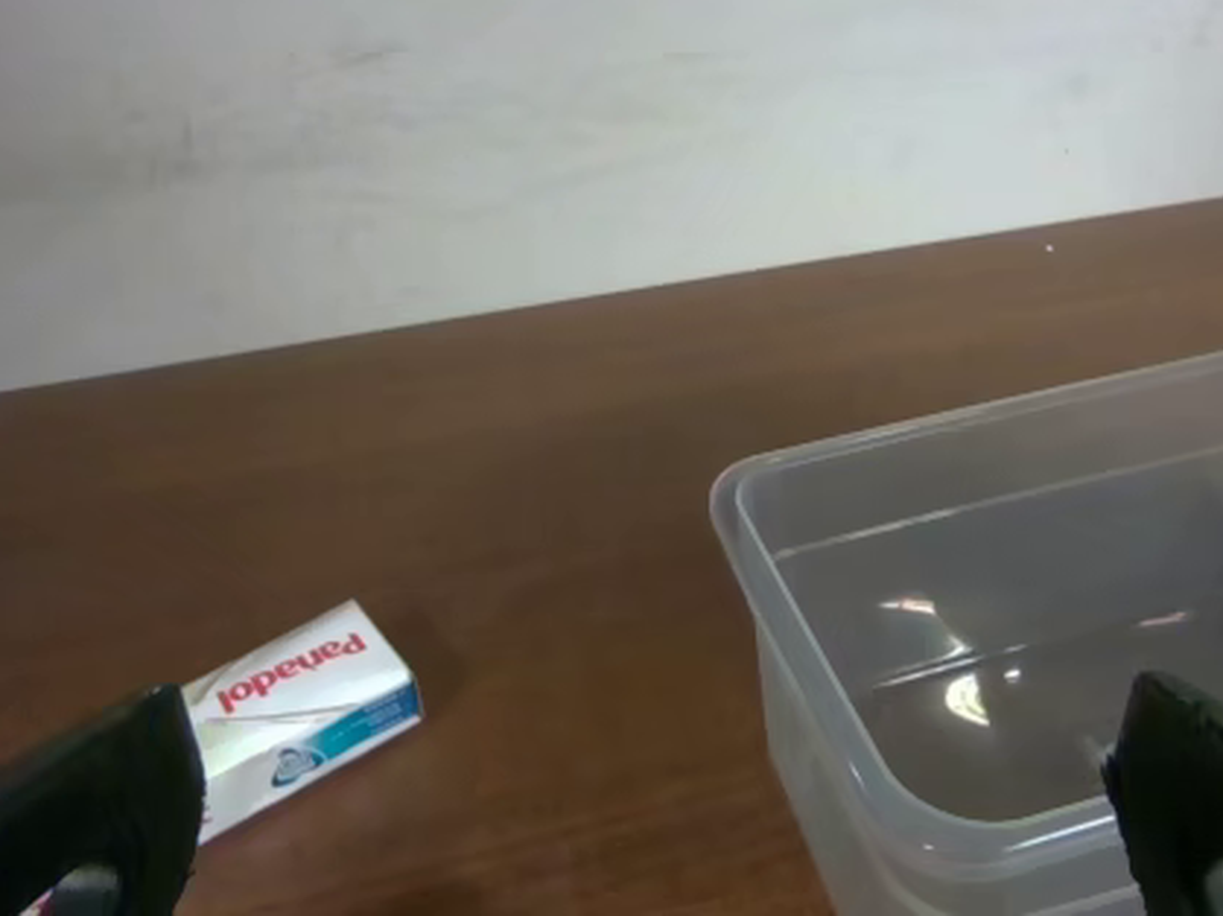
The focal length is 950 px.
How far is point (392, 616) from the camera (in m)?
0.371
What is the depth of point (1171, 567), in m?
0.321
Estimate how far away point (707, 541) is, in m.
0.394
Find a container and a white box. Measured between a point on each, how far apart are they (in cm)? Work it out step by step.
Container: at (1017, 549), depth: about 30.1 cm
White box: at (316, 698), depth: about 29.9 cm
Offset across the image: about 22.7 cm
Depth offset = 30.1 - 29.9 = 0.2 cm
Distance = sqrt(offset across the image^2 + depth offset^2) = sqrt(22.7^2 + 0.2^2) = 22.7 cm
